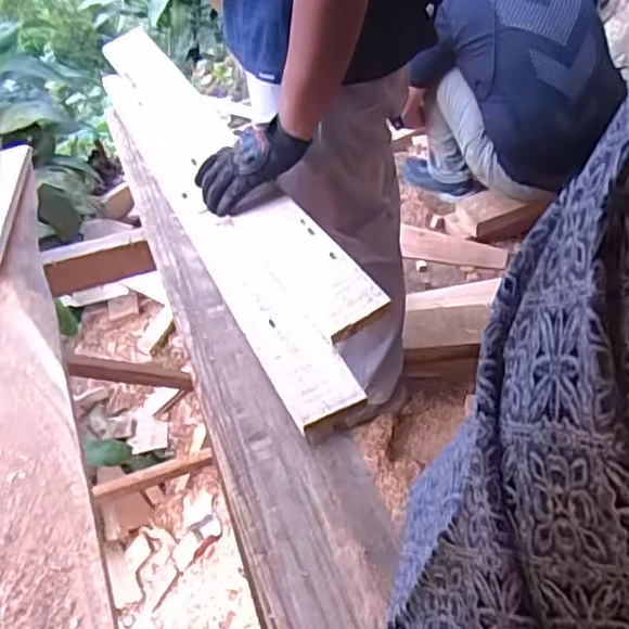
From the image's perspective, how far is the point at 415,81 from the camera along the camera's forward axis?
186.3 cm

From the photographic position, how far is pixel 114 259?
1095 mm

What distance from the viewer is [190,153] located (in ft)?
3.662

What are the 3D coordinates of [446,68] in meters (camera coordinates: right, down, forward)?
(0.362, -0.675, 1.791)

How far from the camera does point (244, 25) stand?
97.6 centimetres

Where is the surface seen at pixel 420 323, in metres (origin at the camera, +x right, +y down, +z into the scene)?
(0.256, 0.022, 1.577)

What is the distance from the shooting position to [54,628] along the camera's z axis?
0.635 meters

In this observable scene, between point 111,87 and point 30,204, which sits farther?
point 111,87

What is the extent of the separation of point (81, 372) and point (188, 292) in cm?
52.7

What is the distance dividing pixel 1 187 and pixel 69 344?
2.695ft

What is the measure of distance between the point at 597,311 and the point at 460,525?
0.332 feet

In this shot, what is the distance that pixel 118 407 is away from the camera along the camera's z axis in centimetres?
175.5

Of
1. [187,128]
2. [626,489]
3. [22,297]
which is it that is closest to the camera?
[626,489]

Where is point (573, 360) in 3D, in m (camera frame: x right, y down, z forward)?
(0.070, 0.012, 0.176)

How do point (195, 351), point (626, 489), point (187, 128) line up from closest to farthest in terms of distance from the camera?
point (626, 489) < point (195, 351) < point (187, 128)

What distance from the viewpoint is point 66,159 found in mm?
2261

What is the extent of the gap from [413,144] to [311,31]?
1.548 meters

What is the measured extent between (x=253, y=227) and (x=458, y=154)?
123.6 cm

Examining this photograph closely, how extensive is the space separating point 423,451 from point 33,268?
917 millimetres

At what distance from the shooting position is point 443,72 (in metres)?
1.794

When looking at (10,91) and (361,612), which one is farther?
(10,91)

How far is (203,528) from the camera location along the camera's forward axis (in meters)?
1.518

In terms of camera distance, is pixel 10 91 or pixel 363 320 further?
pixel 10 91
